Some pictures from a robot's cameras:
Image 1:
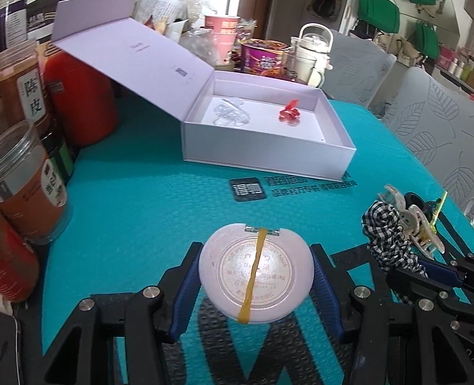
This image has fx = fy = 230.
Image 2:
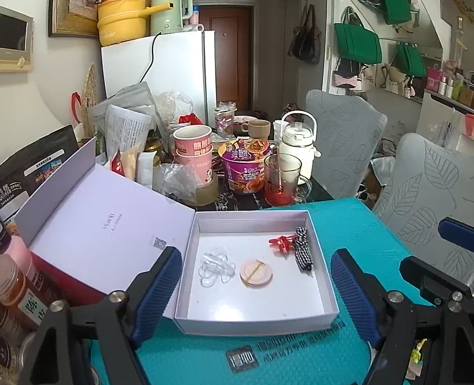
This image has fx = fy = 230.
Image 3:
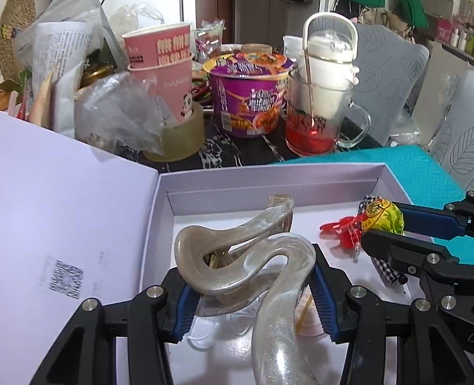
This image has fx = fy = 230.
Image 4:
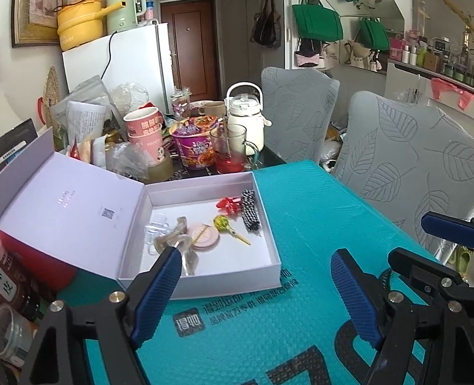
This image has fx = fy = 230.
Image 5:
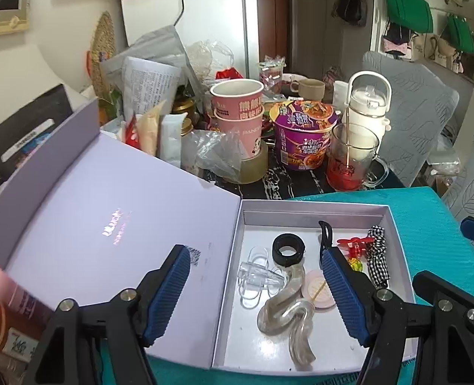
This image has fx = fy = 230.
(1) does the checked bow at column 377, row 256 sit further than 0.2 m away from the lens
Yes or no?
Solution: Yes
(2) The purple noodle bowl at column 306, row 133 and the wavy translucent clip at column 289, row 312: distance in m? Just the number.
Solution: 0.293
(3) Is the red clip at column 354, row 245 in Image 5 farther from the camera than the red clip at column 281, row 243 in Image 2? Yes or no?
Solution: No
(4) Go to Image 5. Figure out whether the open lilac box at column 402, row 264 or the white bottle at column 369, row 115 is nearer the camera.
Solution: open lilac box
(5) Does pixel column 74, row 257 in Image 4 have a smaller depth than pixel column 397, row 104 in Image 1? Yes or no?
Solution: Yes
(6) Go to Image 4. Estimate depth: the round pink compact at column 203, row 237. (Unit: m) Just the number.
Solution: 0.377
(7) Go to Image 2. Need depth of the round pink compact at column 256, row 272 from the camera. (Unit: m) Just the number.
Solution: 0.371
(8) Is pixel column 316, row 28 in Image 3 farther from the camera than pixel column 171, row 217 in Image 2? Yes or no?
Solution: Yes
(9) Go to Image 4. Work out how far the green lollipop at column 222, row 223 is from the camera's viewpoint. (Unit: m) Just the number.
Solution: 0.390
